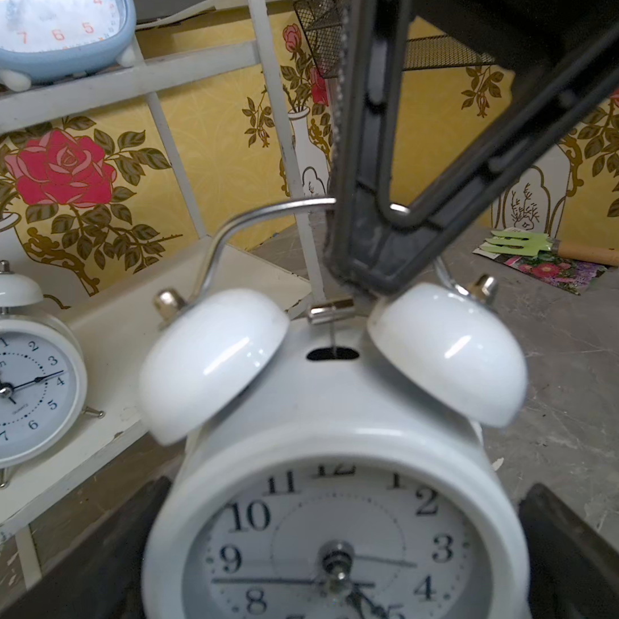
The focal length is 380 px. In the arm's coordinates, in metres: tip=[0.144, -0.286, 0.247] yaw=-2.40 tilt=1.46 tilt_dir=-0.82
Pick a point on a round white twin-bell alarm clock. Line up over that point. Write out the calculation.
Round white twin-bell alarm clock: pixel (336, 524)
Spot straight below the gripper: (338, 503)
Error right in the image ≈ 0.003 m
Error up in the image ≈ -0.016 m
Image right, in the arm's axes = (cos(yaw), sin(yaw)) = (cos(-2.40), sin(-2.40)) = (-0.737, -0.675)
Image up, in the arm's axes = (-sin(yaw), cos(yaw)) = (0.675, -0.737)
Move = error right · image right + error up · image up = 0.003 · (-0.737, -0.675) + (-0.016) · (0.675, -0.737) = (-0.013, 0.010) m
Goal = tip + move = (0.144, -0.286) + (-0.013, 0.010) = (0.131, -0.276) m
Length of the move = √((-0.013)² + 0.010²) = 0.016 m
Lined up before the move (within 0.02 m)? 0.016 < 0.02, so yes
